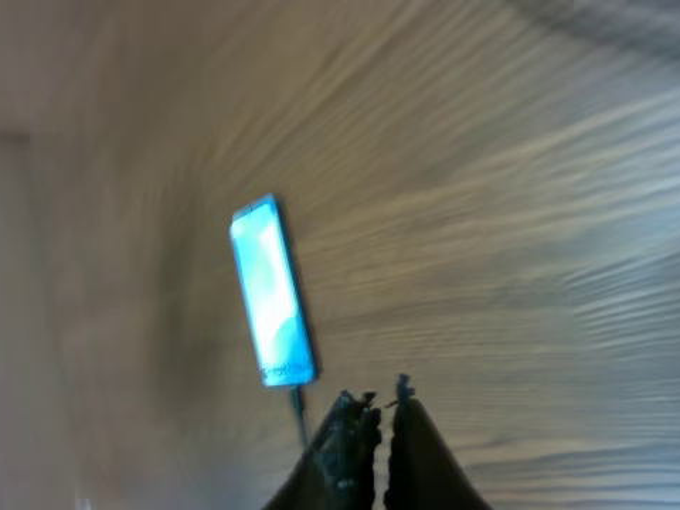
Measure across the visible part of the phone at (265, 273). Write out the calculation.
Real size ≈ 16.0 cm
Edge pixels: (250, 205), (291, 384)
Size in pixels = sqrt((291 - 250)^2 + (384 - 205)^2) = 184 px
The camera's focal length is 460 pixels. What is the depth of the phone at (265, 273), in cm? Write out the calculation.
Depth = focal length * real size / size in pixels = 460 * 16.0 / 184 = 40.0 cm
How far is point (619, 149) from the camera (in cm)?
22.2
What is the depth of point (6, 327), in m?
0.824
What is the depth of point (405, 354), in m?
0.319
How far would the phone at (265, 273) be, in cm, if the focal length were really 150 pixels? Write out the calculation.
Depth = focal length * real size / size in pixels = 150 * 16.0 / 184 = 13.0 cm
